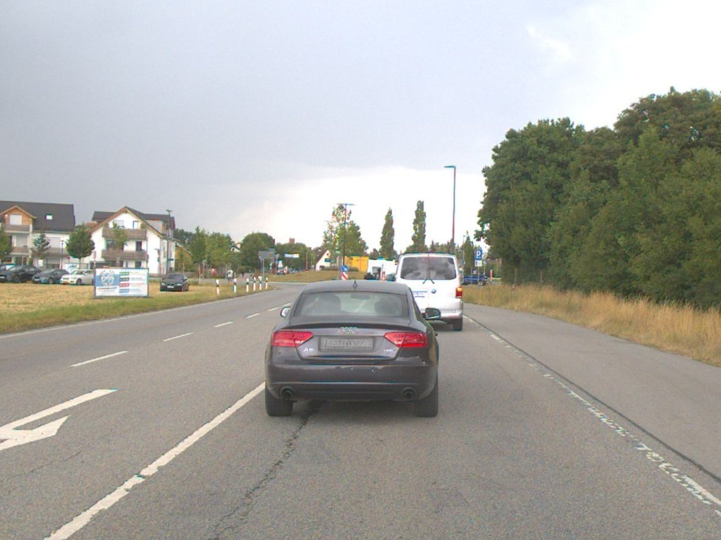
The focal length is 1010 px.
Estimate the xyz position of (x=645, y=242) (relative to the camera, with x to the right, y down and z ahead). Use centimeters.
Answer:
(1131, -103, 3932)

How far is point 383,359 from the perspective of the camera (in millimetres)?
9752

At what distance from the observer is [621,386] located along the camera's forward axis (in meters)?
13.8

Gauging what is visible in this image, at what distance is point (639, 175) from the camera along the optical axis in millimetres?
42469

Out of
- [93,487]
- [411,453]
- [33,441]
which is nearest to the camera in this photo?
[93,487]

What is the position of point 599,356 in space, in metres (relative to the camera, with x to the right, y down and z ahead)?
(4.63, 1.60, 19.30)

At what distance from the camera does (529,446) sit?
8.86 metres

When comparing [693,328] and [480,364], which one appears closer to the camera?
[480,364]

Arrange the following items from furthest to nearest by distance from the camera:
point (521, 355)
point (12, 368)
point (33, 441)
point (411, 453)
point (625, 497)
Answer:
point (521, 355)
point (12, 368)
point (33, 441)
point (411, 453)
point (625, 497)

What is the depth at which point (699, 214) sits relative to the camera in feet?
120

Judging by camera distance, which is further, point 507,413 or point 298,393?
point 507,413

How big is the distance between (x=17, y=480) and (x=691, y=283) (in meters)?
32.9

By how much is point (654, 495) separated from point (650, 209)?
119 feet

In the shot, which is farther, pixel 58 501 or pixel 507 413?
pixel 507 413

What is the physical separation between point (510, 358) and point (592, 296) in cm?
2341

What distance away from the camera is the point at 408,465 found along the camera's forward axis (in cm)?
801

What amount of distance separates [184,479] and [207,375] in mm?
7727

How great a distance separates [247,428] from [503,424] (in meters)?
2.54

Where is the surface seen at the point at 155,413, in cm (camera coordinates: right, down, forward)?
(-222, 148, 1115)

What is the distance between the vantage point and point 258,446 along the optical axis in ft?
29.7

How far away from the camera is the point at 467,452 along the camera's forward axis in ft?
28.2

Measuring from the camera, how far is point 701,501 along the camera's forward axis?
6.72 m

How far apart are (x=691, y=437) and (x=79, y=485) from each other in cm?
553
